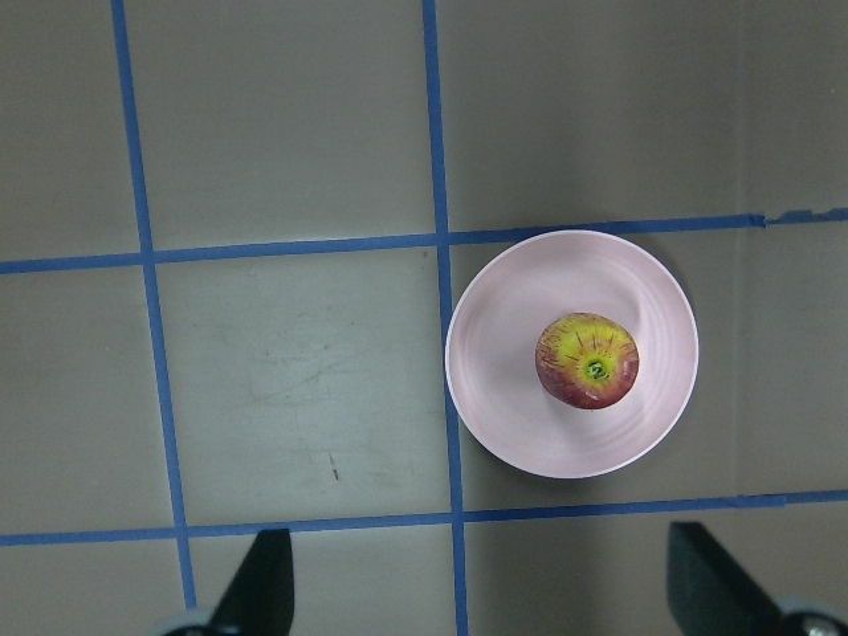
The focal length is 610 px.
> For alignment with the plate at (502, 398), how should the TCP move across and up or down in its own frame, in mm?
Right 50 millimetres, down 44 millimetres
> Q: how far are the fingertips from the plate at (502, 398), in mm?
Approximately 352 millimetres
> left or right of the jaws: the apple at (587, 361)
Right
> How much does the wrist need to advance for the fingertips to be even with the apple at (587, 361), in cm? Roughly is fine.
Approximately 28 centimetres
